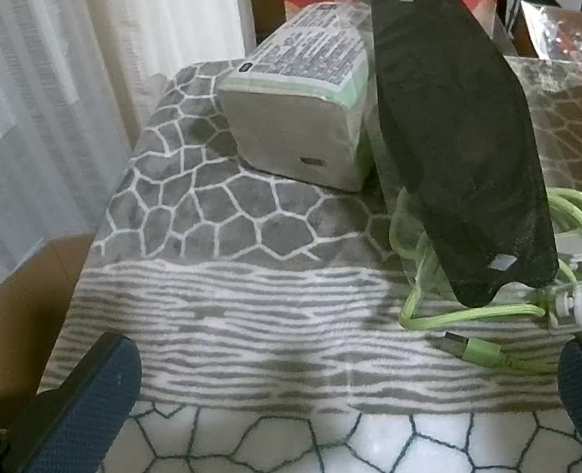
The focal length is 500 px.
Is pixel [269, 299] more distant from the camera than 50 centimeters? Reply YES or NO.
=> NO
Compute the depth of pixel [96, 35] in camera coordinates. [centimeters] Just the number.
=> 42.6
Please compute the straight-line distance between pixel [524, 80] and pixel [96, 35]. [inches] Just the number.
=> 15.6
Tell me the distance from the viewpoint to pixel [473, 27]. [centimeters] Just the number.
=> 25.2
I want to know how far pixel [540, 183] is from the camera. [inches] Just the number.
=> 8.6
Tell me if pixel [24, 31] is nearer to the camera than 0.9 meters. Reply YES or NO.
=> YES
